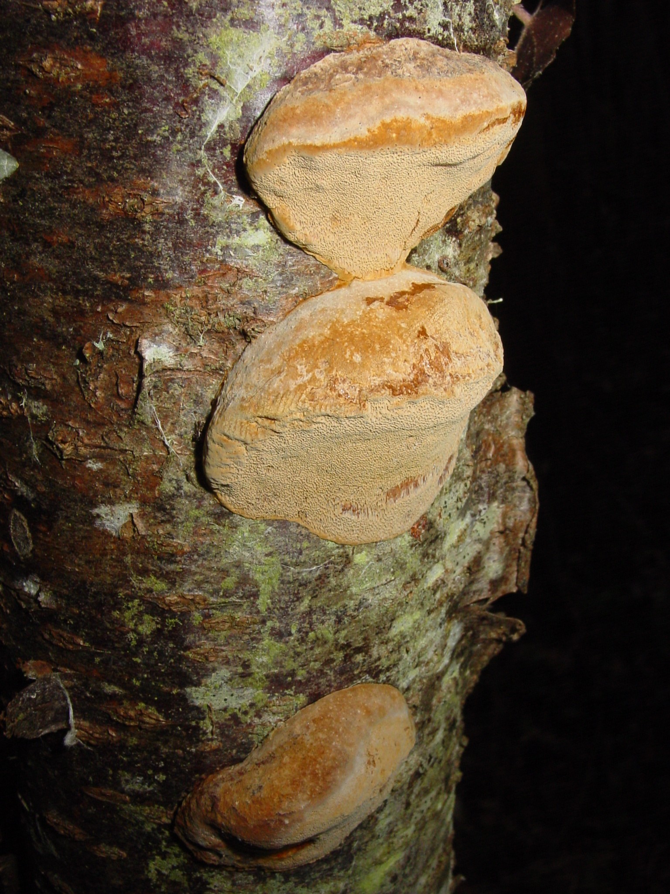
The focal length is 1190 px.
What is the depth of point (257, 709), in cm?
30.6
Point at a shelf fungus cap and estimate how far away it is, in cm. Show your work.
Location: (355, 407)
Edge pixels: (226, 506), (483, 302)
Size in pixels = sqrt((483 - 226)^2 + (506 - 302)^2) = 328 px
Physical size: about 7.2 cm
Depth = focal length * physical size / size in pixels = 1190 * 7.2 / 328 = 26.1 cm
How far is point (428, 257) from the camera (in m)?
0.287
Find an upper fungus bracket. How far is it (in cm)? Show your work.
Location: (381, 150)
Edge pixels: (271, 212), (509, 75)
Size in pixels = sqrt((509 - 271)^2 + (212 - 75)^2) = 275 px
Physical size: about 5.7 cm
Depth = focal length * physical size / size in pixels = 1190 * 5.7 / 275 = 24.7 cm
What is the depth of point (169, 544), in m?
0.286
